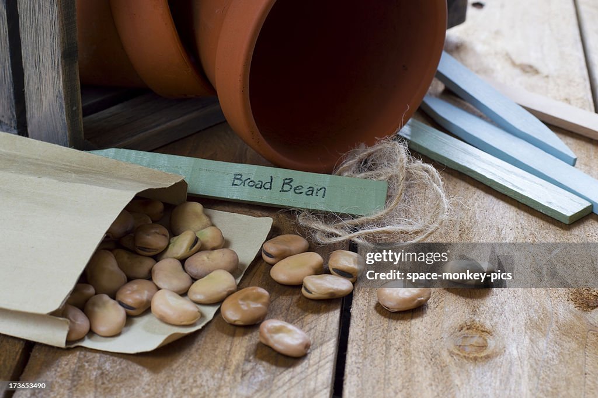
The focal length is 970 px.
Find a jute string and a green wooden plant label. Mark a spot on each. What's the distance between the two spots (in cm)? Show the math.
Jute string: at (402, 199), depth ≈ 47.1 cm
Green wooden plant label: at (263, 184), depth ≈ 46.2 cm
Gap in the image plane ≈ 6.8 cm
Depth gap = 47.1 - 46.2 = 0.9 cm
Straight-line distance = √(gap in the image plane² + depth gap²) = √(6.8² + 0.9²) = 6.9 cm
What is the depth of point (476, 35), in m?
0.677
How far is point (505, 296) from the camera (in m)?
0.416
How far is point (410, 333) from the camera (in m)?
0.397
